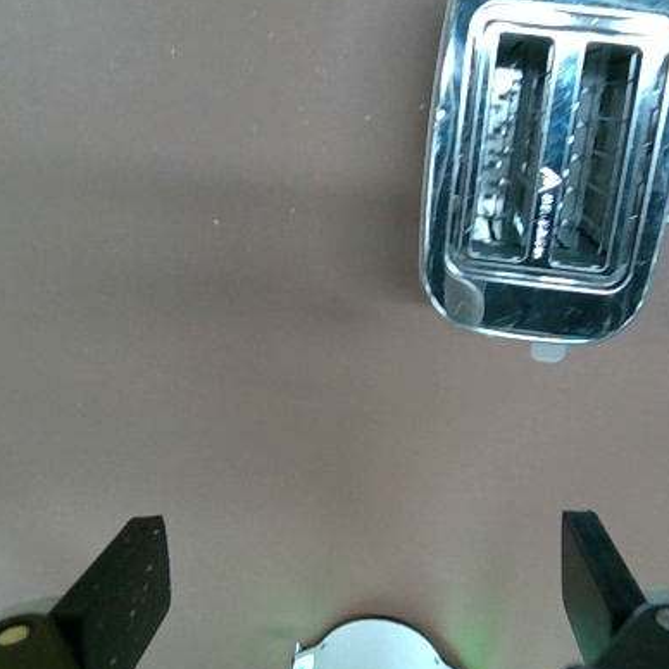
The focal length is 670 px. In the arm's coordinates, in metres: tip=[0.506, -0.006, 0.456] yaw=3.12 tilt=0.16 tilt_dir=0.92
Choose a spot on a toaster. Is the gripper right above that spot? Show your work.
Toaster: at (564, 131)
Going straight down, the gripper lands at: (429, 267)
Gap right in the image: about 0.083 m
Gap up in the image: about 0.087 m
Image right, in the arm's axes = (cos(yaw), sin(yaw)) = (cos(3.12), sin(3.12)) = (-1.000, 0.022)
Image up, in the arm's axes = (-sin(yaw), cos(yaw)) = (-0.022, -1.000)
Move = gap right * image right + gap up * image up = 0.083 * (-1.000, 0.022) + 0.087 * (-0.022, -1.000) = (-0.085, -0.085) m
New position = tip + move = (0.506, -0.006) + (-0.085, -0.085) = (0.421, -0.091) m
Length of the move = sqrt((-0.085)^2 + (-0.085)^2) = 0.120 m
Lined up (within 0.02 m)? 0.120 >= 0.02, so no
